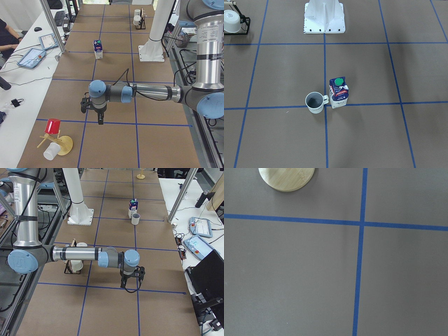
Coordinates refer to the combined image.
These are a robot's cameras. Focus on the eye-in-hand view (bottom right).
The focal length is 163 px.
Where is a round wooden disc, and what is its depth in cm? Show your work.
Pixel: (287, 178)
Endpoints: (263, 179), (309, 179)
Span in pixels = 309 - 263 = 46 px
Physical span ≈ 10.2 cm
Distance from the camera = focal length · physical span / span in pixels = 163 · 10.2 / 46 = 36.1 cm
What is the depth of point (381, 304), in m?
0.360
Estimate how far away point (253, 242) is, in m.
0.370
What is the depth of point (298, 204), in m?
0.366
